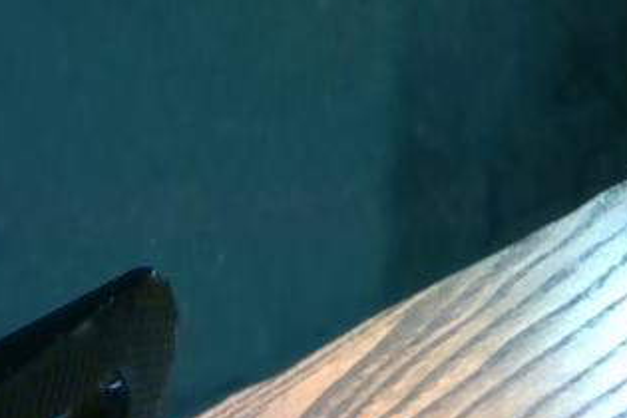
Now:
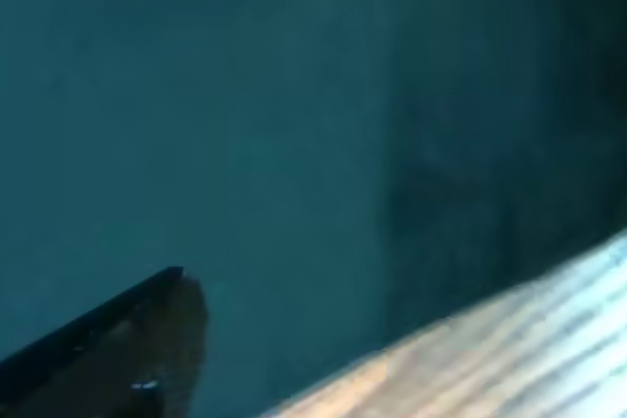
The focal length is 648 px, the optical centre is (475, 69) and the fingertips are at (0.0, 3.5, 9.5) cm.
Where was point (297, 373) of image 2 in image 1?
[302, 335]
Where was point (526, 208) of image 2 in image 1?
[507, 178]
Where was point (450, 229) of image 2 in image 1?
[441, 199]
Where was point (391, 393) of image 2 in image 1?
[387, 350]
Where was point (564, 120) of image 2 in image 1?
[540, 99]
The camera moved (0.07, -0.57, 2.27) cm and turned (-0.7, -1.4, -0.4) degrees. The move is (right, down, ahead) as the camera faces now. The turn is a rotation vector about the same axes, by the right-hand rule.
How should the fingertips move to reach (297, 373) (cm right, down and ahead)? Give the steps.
Match in image 1: (302, 335)
Lens distortion: small
Without the rotation = (302, 335) rotated by (0.7, 1.4, 0.4) degrees = (318, 323)
Disparity in y = 323 - 373 = -50 px
Pixels from centre = 323 - 69 = 254 px
Depth = (focal length × move down - pixels from centre × move ahead) / disparity = (648 × (-0.57) - 254 × 2.27) / (-50) = (-369.36 - 576.58) / (-50) = -945.94 / (-50) = 18.9 cm
Right of the camera = (x - centre x) × depth / focal length = (297 - 475) × 18.9 / 648 = -5.2 cm
Down from the camera = (y - centre y) × depth / focal length = (373 - 69) × 18.9 / 648 = 8.9 cm
Offset = (right, down, depth) - fingertips = (-5.2, 8.9, 18.9) - (0.0, 3.5, 9.5) = (-5.2, 5.4, 9.4) cm
Between the fingers? no
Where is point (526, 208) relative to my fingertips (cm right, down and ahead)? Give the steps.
Match in image 1: (507, 178)
Lens distortion: small
Without the rotation = (507, 178) rotated by (0.7, 1.4, 0.4) degrees = (522, 170)
Disparity in y = 170 - 208 = -38 px
Pixels from centre = 170 - 69 = 101 px
Depth = (focal length × move down - pixels from centre × move ahead) / disparity = (648 × (-0.57) - 101 × 2.27) / (-38) = (-369.36 - 229.27) / (-38) = -598.63 / (-38) = 15.8 cm
Right of the camera = (x - centre x) × depth / focal length = (526 - 475) × 15.8 / 648 = 1.2 cm
Down from the camera = (y - centre y) × depth / focal length = (208 - 69) × 15.8 / 648 = 3.4 cm
Offset = (right, down, depth) - fingertips = (1.2, 3.4, 15.8) - (0.0, 3.5, 9.5) = (1.2, -0.1, 6.3) cm
Between the fingers? no
